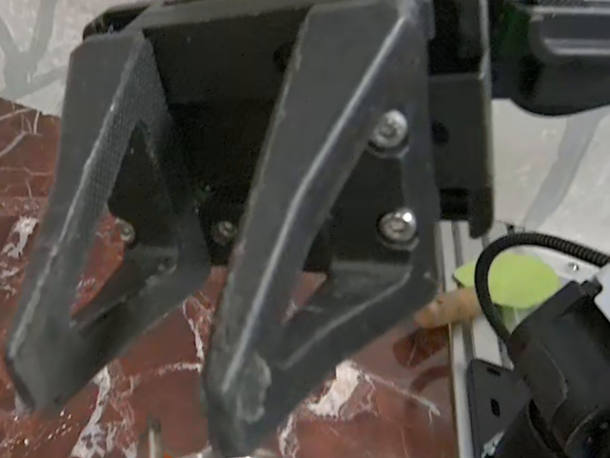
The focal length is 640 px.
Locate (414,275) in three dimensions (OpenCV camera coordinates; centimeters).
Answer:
(2.1, 0.8, 14.8)

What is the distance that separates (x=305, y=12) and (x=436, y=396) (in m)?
0.457

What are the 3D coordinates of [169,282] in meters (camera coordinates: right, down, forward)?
(-0.034, 0.012, 0.159)

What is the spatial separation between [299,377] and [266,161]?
0.035m

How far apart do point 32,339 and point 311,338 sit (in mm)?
50

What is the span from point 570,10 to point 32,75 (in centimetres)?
66.7

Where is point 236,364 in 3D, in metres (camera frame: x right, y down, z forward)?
(-0.011, 0.018, 0.096)

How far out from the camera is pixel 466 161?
0.545 feet

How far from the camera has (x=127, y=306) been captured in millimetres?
139

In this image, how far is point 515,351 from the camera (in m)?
0.452

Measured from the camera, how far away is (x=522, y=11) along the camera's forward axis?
0.214 m

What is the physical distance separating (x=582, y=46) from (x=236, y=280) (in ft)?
0.539

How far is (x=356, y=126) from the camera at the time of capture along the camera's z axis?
0.118m

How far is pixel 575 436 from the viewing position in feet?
1.337

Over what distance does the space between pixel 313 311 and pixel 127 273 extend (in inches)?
1.98

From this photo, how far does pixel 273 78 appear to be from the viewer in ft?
0.473

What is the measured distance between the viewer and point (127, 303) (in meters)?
0.139

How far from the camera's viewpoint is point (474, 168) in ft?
0.544
